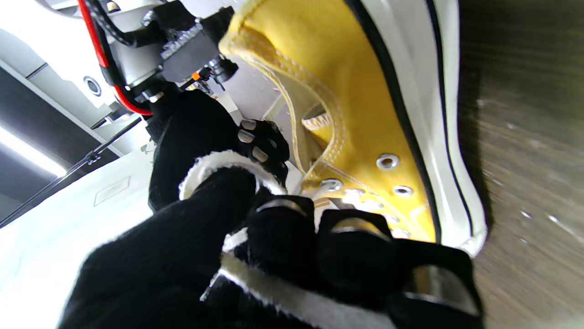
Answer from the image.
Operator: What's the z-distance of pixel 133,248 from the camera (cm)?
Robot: about 5.9 centimetres
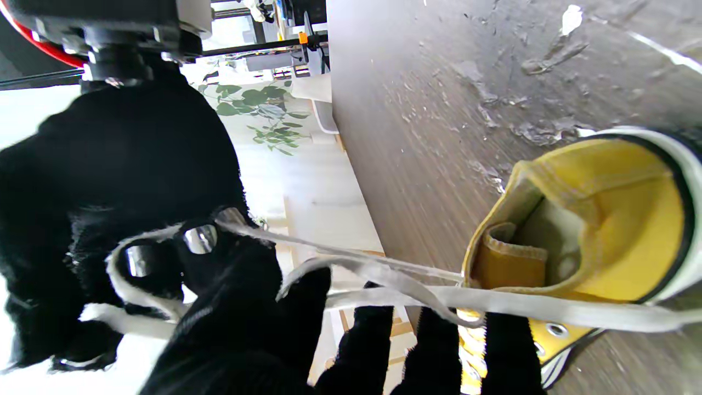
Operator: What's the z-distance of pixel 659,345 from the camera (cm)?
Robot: about 11.7 centimetres
